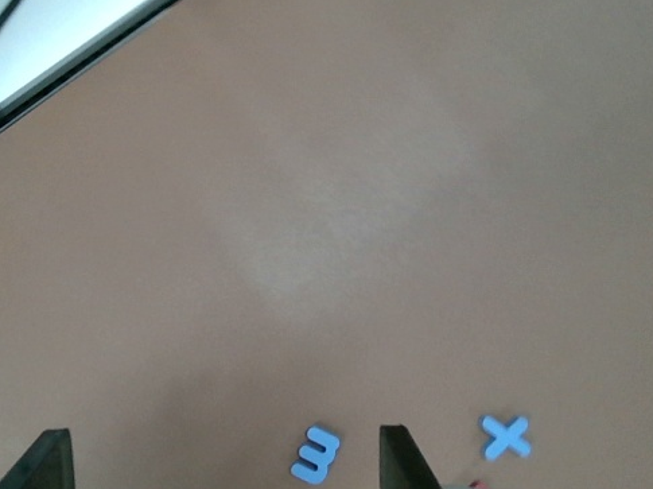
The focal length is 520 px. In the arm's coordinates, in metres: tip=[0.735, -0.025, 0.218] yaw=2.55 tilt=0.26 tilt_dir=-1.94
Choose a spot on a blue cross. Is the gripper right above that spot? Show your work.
Blue cross: at (505, 437)
Where the gripper would land: (262, 366)
Gap right in the picture ≈ 0.171 m
Gap up in the picture ≈ -0.052 m
Picture right, in the arm's axes = (cos(yaw), sin(yaw)) = (cos(2.55), sin(2.55)) = (-0.830, 0.558)
Picture up, in the arm's axes = (-sin(yaw), cos(yaw)) = (-0.558, -0.830)
Move = gap right * picture right + gap up * picture up = 0.171 * (-0.830, 0.558) + (-0.052) * (-0.558, -0.830) = (-0.113, 0.139) m
Target = tip + move = (0.735, -0.025) + (-0.113, 0.139) = (0.622, 0.114) m
Distance to move = sqrt((-0.113)^2 + 0.139^2) = 0.179 m
Lined up (within 0.02 m)? 0.179 >= 0.02, so no
